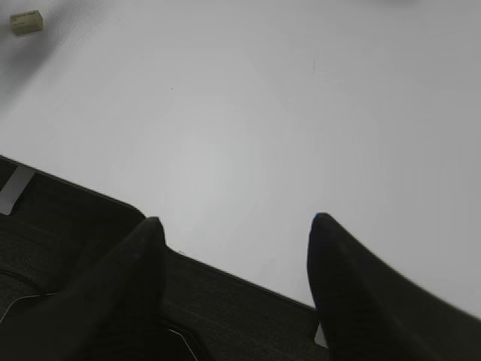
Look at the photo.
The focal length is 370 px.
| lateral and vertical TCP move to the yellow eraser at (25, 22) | 0.229 m to the left, then 0.048 m up. |
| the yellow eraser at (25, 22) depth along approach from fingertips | 0.348 m. |
